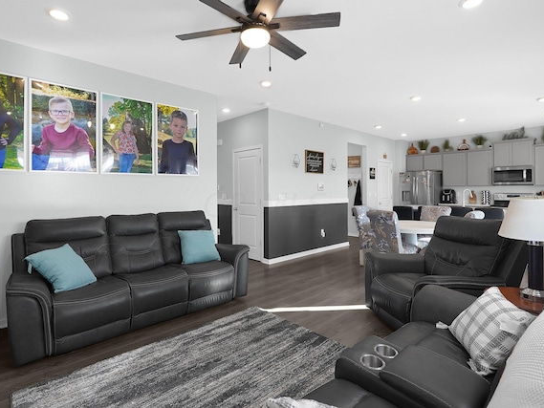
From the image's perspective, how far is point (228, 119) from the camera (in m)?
6.18

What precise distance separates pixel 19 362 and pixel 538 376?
299 cm

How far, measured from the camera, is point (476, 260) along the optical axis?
2.70m

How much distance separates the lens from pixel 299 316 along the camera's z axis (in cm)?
311

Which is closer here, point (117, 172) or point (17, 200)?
point (17, 200)

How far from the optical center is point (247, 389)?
197 cm

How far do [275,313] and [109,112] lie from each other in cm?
303

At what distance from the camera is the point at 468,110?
5553 millimetres

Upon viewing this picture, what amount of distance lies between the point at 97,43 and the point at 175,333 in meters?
2.93

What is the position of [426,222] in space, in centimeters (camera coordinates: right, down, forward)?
(257, 30, 508)

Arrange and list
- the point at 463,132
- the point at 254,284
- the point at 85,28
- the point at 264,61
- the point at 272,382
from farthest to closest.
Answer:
the point at 463,132 → the point at 254,284 → the point at 264,61 → the point at 85,28 → the point at 272,382

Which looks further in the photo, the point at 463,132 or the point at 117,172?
the point at 463,132

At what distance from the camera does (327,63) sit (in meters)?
3.49

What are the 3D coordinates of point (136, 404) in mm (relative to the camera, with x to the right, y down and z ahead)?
(-821, 1214, 1806)

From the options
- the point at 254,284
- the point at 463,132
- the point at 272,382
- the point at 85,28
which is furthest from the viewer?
the point at 463,132

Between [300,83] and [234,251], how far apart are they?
2.43 m

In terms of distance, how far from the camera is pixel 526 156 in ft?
22.8

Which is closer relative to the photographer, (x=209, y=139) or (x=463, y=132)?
(x=209, y=139)

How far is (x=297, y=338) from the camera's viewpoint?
104 inches

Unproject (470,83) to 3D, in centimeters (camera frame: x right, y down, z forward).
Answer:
(271, -164, 419)

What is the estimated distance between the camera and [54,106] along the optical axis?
317 cm

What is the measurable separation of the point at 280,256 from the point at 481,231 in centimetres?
329

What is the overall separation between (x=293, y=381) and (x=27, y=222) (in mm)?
2970
